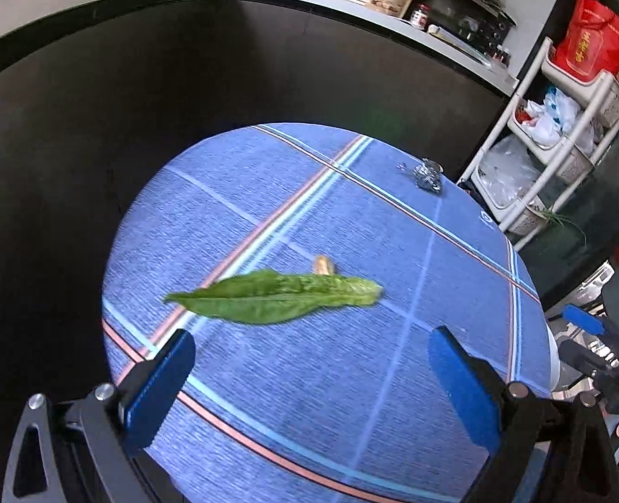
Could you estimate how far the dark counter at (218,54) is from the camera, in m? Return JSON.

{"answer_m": 0.846}

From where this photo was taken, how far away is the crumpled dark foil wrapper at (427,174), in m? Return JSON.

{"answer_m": 0.409}

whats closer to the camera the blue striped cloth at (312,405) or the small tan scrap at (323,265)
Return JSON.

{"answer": "blue striped cloth"}

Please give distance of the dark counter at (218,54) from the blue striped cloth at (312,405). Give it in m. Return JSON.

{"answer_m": 1.118}

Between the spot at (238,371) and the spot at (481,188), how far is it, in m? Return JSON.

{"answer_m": 1.133}

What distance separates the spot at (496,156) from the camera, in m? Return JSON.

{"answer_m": 0.941}

